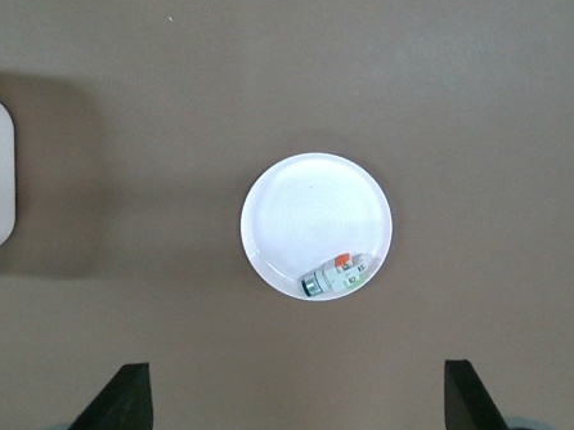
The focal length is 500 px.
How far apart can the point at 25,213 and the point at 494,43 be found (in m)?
0.622

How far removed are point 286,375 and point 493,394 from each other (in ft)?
0.910

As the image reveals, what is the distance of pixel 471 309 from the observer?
0.630 m

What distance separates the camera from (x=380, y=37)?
1.880 feet

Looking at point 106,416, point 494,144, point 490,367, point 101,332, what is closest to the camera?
point 106,416

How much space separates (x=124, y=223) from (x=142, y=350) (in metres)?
0.175

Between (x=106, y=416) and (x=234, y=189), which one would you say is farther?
(x=234, y=189)

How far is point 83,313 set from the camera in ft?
2.258

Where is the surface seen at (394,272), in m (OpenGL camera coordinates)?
(0.138, -0.073, -0.631)

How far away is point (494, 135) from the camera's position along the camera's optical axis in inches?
22.89

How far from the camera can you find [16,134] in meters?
0.645

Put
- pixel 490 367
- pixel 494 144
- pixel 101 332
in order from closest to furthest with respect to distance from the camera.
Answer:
1. pixel 494 144
2. pixel 490 367
3. pixel 101 332

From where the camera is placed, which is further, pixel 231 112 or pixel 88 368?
pixel 88 368

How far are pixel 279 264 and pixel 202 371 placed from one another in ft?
0.610

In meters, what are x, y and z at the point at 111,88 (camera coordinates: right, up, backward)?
(-0.213, 0.155, -0.620)

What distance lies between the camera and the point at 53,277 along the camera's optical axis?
0.682 meters

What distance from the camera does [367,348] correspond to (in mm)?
656

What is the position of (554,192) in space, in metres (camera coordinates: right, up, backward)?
(0.330, 0.027, -0.588)

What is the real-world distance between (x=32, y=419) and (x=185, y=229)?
35.3cm

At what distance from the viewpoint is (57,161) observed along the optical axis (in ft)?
2.124

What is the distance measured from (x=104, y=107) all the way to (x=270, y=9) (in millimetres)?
236

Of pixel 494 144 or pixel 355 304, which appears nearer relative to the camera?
pixel 494 144

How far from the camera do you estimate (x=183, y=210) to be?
64.3cm
